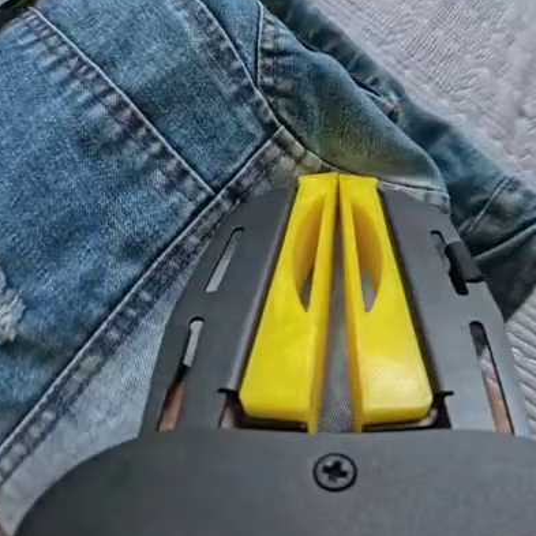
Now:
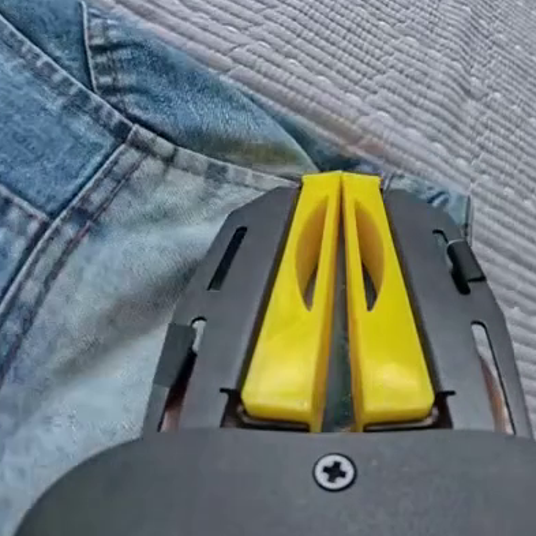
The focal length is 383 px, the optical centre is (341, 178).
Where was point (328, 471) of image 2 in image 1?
on the gripper
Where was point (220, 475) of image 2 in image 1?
on the gripper
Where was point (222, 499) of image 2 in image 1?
on the gripper
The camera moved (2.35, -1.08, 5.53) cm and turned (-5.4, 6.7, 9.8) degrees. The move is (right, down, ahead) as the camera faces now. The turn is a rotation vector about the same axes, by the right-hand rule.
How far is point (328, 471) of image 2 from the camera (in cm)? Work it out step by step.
Same point in image 1: it moves with the camera, so can't triangulate
Depth by eye ≈ 4.5 cm
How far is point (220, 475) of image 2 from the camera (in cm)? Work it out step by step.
Same point in image 1: it moves with the camera, so can't triangulate
Depth by eye ≈ 4.3 cm
